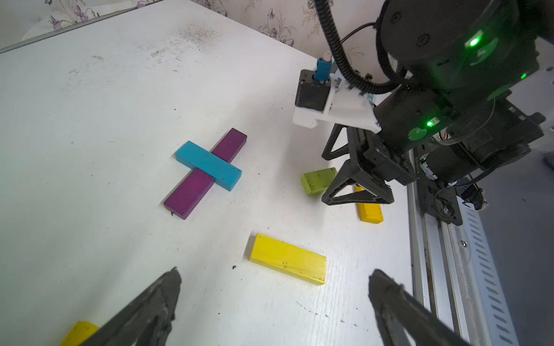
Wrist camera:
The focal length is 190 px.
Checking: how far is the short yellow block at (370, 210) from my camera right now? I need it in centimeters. 28.9 cm or so.
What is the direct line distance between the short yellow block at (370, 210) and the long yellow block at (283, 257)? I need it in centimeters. Somewhere around 15.1 cm.
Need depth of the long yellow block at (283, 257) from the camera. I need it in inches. It's roughly 9.0 in from the lens.
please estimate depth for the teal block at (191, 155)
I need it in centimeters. Close to 27.0 cm.
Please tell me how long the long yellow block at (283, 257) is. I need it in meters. Looks like 0.090 m.
